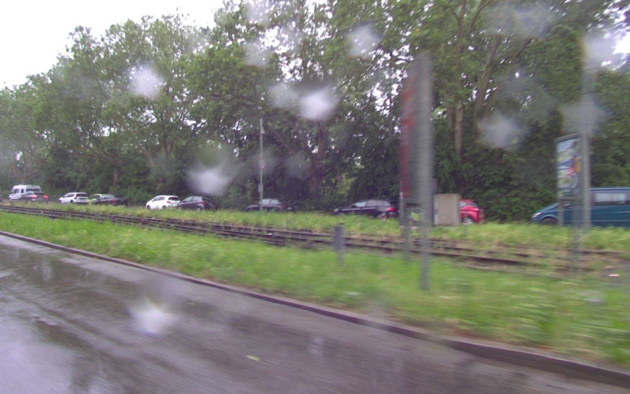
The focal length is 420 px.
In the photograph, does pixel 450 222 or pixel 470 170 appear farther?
pixel 470 170

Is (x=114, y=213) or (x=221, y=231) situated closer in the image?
(x=221, y=231)

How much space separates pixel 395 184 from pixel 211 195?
20576 mm

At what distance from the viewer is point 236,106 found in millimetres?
25917

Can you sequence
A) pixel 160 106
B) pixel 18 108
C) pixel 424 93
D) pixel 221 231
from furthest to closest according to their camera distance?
pixel 18 108 > pixel 160 106 > pixel 221 231 > pixel 424 93

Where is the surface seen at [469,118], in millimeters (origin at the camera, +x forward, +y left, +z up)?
(30055, -10607, 5301)

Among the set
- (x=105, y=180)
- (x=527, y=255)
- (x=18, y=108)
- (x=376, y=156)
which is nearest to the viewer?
(x=527, y=255)

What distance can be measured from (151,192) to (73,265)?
4519 cm

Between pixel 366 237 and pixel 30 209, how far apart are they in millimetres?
34246

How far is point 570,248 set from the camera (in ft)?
40.6

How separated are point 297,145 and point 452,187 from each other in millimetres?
12451

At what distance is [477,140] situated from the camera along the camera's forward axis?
93.1 feet

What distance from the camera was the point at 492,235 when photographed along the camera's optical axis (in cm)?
1431

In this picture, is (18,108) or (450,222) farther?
(18,108)

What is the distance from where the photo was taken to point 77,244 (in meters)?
10.9

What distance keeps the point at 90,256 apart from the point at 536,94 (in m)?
22.5

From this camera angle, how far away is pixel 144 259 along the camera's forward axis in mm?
8803

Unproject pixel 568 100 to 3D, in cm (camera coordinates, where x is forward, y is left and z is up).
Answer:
(2484, -1418, 529)

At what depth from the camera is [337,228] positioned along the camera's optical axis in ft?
56.9

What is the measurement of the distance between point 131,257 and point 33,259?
12.2 ft

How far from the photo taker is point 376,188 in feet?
104

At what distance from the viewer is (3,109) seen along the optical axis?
60373 mm

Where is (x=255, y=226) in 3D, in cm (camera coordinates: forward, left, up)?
(1933, 277, -129)
